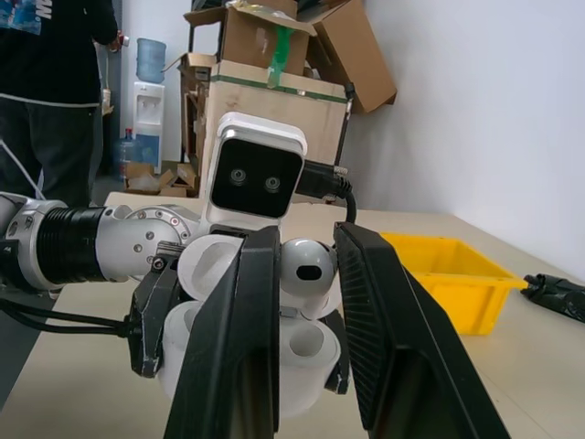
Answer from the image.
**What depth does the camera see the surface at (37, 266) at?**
0.236 m

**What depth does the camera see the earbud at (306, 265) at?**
0.098 m

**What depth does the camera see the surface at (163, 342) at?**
0.111 m

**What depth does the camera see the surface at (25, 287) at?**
0.241 m

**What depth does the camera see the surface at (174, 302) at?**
0.138 m

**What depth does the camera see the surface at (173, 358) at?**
0.105 m

